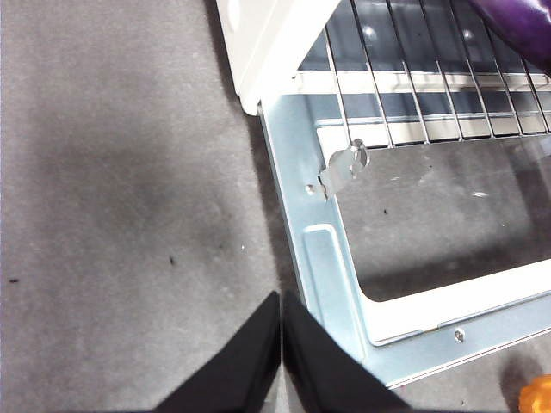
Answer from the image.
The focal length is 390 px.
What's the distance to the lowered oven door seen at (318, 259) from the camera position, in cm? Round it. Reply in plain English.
The depth of the lowered oven door seen at (318, 259) is 20cm.
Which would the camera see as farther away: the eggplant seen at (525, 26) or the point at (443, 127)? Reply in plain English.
Between the eggplant seen at (525, 26) and the point at (443, 127), the object deeper in the scene is the point at (443, 127).
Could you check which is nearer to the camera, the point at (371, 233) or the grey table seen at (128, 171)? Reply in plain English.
Between the point at (371, 233) and the grey table seen at (128, 171), the one more in the foreground is the grey table seen at (128, 171).
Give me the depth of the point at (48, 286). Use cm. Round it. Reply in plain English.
Seen from the camera, the point at (48, 286) lies at a depth of 19cm.
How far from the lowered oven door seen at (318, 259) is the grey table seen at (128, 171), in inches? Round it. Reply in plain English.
distance from the grey table seen at (128, 171) to the lowered oven door seen at (318, 259) is roughly 5in
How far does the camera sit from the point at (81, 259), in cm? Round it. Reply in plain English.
In this image, the depth of the point at (81, 259) is roughly 20cm.
